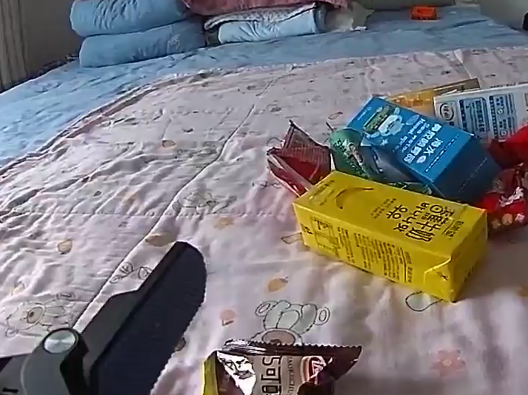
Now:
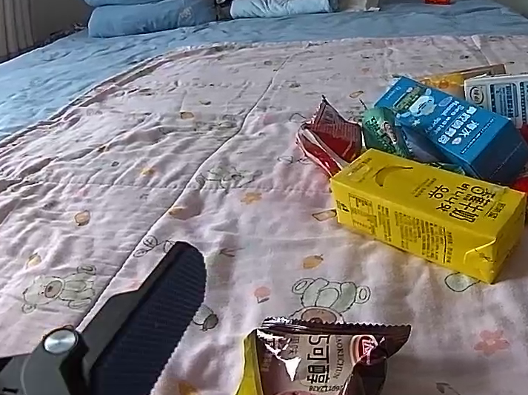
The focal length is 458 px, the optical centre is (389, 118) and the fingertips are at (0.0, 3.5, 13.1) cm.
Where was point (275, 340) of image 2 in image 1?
[233, 361]
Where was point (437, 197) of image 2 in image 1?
[395, 218]
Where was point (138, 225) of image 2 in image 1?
[116, 252]
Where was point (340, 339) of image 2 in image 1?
[291, 360]
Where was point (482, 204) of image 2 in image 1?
[440, 223]
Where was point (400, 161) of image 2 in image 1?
[362, 183]
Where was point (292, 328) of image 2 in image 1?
[249, 350]
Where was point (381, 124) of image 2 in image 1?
[347, 146]
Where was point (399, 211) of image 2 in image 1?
[358, 233]
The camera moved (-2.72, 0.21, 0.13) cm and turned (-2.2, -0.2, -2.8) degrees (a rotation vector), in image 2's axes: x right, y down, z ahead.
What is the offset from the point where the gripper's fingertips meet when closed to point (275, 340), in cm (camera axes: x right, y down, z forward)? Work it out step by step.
Same point in image 1: (233, 361)
Lens distortion: too large to triangulate
Estimated depth ≈ 19.6 cm
Right of the camera ≈ -5.5 cm
Down from the camera ≈ 10.7 cm
Offset = (right, down, depth) − fingertips = (-5.5, 10.7, 19.6) − (0.0, 3.5, 13.1) = (-5.5, 7.2, 6.5) cm
Between the fingers? no
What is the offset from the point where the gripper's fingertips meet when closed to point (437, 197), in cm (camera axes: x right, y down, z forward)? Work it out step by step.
Same point in image 1: (395, 218)
Lens distortion: small
Corrected for the turn = (395, 218) rotated by (2.2, 0.2, 2.8) degrees = (392, 200)
Disparity in x = 392 − 437 = -45 px
Pixels from centre = 392 − 389 = 3 px
Depth = (focal length × move right − pixels from centre × move ahead) / disparity = (458 × (-2.72) − 3 × 0.13) / (-45) = (-1245.76 − 0.39) / (-45) = -1246.15 / (-45) = 27.7 cm
Right of the camera = (x − centre x) × depth / focal length = (437 − 389) × 27.7 / 458 = 2.9 cm
Down from the camera = (y − centre y) × depth / focal length = (197 − 118) × 27.7 / 458 = 4.8 cm
Offset = (right, down, depth) − fingertips = (2.9, 4.8, 27.7) − (0.0, 3.5, 13.1) = (2.9, 1.3, 14.6) cm
Between the fingers? no
